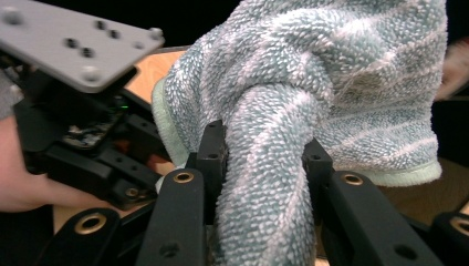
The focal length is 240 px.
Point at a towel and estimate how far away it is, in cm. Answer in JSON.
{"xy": [309, 83], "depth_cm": 8.5}
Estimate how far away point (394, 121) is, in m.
0.108
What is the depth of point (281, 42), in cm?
8.4
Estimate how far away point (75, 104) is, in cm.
14.1
